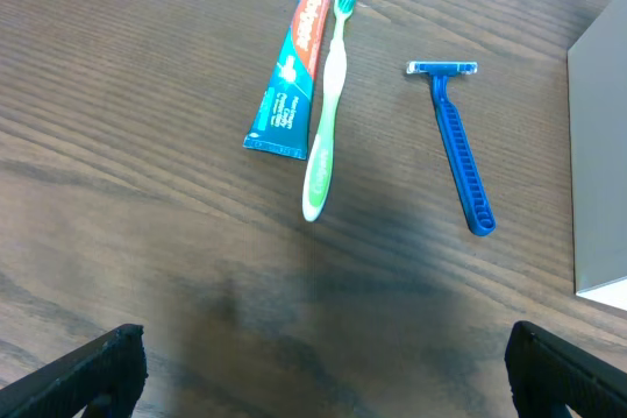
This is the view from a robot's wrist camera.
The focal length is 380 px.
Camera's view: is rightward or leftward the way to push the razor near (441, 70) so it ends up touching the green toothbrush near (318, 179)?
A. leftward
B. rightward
A. leftward
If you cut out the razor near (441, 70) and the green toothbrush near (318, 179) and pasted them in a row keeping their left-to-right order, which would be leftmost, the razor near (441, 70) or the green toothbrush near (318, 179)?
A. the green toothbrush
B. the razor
A. the green toothbrush
